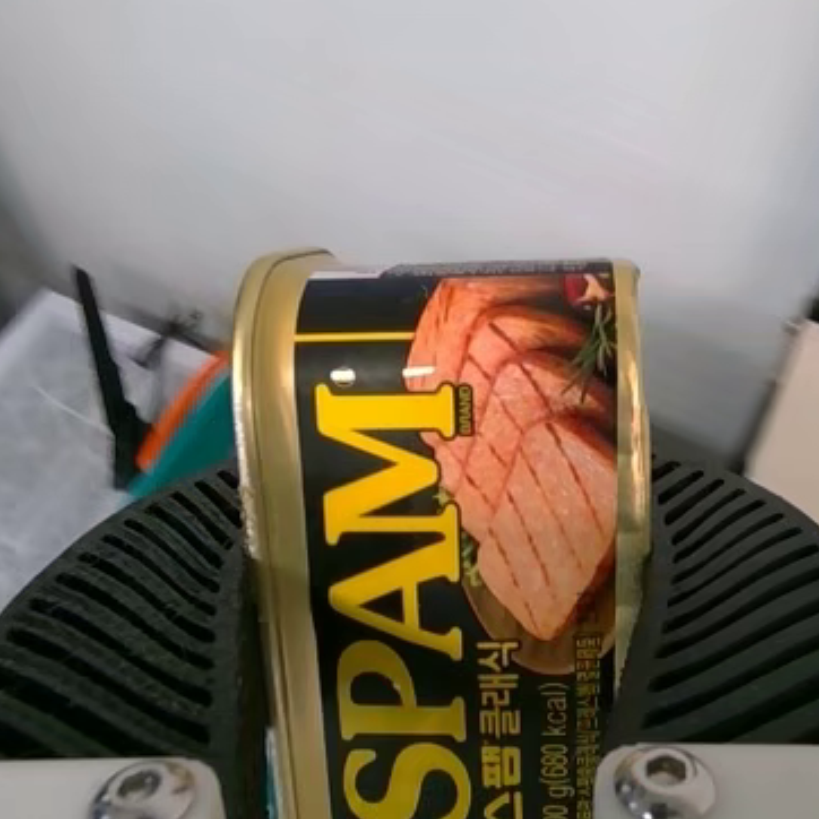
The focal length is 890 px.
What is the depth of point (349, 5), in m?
0.533
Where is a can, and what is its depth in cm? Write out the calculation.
Location: (444, 426)
Edges: (258, 586), (644, 561)
Apparent span = sqrt((644 - 258)^2 + (586 - 561)^2) = 387 px
Physical span ≈ 4.6 cm
Depth = focal length * physical span / apparent span = 890 * 4.6 / 387 = 10.6 cm
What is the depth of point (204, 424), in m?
0.490
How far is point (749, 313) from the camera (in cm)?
59.6
